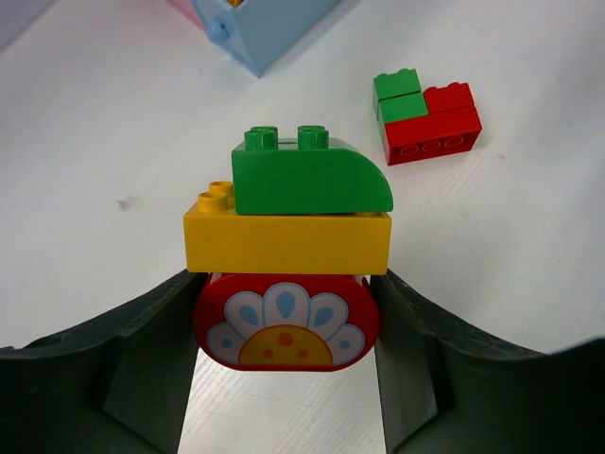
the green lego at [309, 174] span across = 2.6 cm
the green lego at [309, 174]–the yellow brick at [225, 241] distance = 3.2 cm
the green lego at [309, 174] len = 4.2 cm
